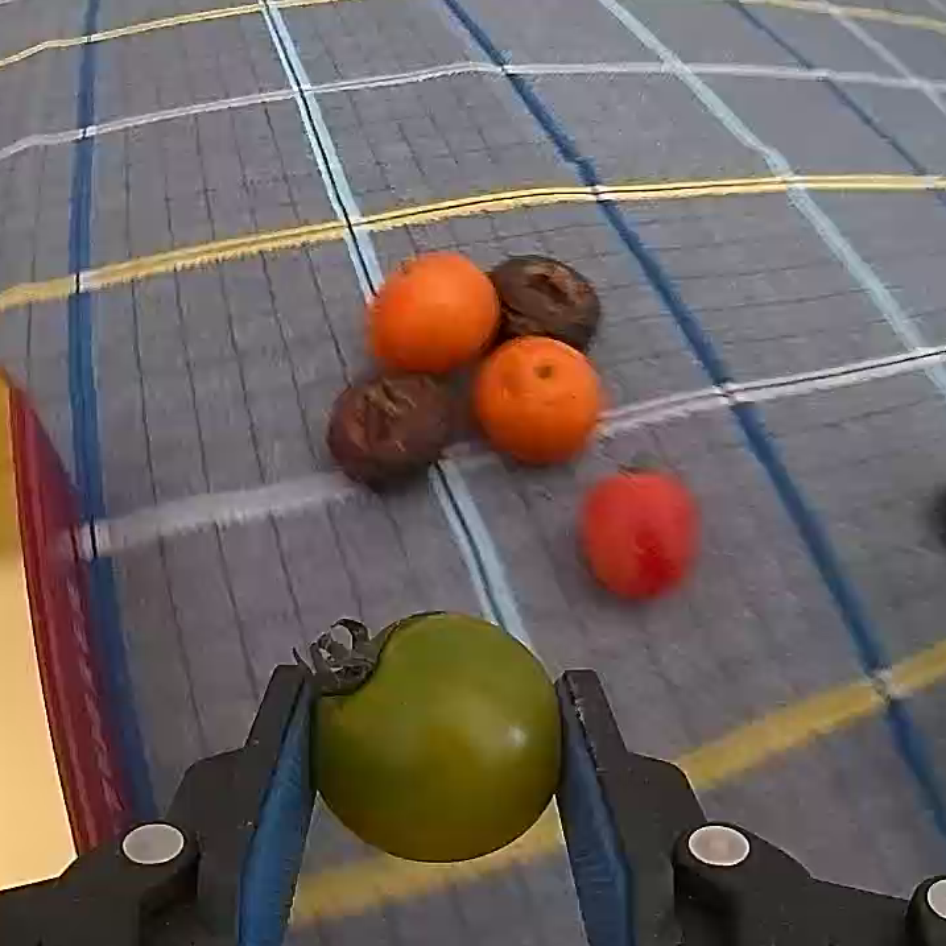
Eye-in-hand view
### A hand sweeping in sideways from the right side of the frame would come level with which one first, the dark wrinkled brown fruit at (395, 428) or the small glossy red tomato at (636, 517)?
The small glossy red tomato

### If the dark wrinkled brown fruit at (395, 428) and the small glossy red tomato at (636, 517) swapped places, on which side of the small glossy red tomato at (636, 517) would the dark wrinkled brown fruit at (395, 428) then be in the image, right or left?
Right

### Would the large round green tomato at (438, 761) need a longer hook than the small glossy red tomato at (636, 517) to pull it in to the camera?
No

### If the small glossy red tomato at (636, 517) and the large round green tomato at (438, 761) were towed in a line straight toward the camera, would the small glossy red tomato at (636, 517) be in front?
No

